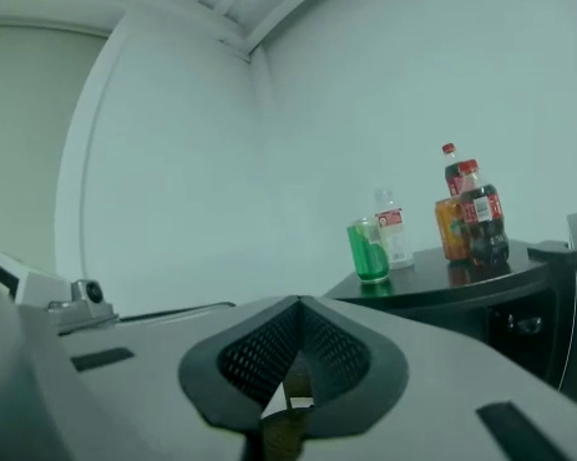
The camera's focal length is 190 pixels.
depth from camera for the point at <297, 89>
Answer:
It's about 98.5 centimetres away.
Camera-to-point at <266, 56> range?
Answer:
That's 113.7 centimetres.
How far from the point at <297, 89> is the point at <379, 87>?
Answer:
I get 53.5 centimetres.
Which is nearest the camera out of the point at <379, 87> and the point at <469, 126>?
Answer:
The point at <469, 126>, it seems.
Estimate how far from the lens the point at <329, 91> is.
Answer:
About 85.3 centimetres from the camera.
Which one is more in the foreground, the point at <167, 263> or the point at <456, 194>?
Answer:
Closer: the point at <456, 194>
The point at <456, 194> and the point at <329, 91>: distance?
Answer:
Close to 89.2 centimetres.
